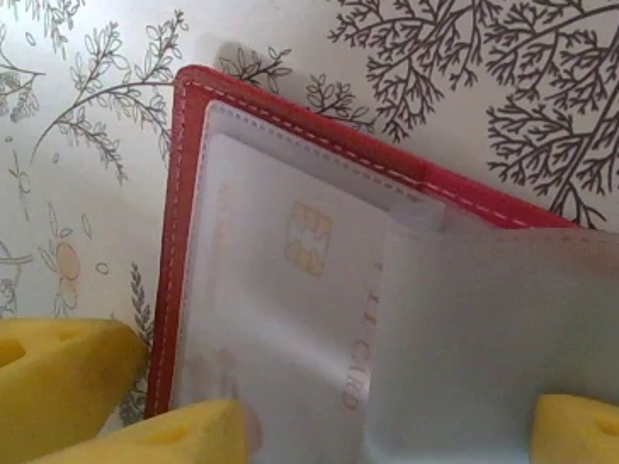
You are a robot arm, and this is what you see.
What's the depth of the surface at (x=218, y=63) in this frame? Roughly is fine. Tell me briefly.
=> That's 13 centimeters.
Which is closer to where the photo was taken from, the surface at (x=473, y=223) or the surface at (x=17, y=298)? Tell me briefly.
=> The surface at (x=473, y=223) sits closer.
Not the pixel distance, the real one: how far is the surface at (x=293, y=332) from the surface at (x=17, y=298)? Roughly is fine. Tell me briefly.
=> The distance is about 14 centimeters.
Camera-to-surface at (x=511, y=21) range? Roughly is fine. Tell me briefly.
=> I'd say 9 centimeters.
